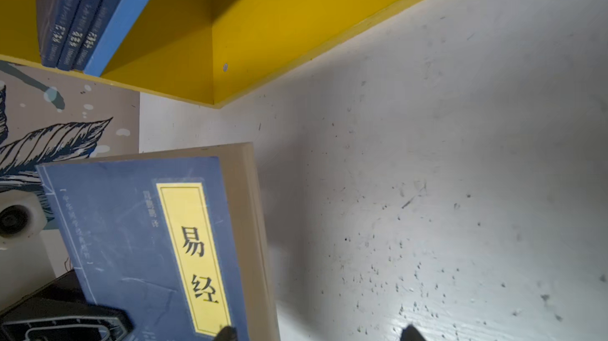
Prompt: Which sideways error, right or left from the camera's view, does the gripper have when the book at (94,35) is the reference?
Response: right

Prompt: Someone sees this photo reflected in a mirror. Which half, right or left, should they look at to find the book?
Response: right

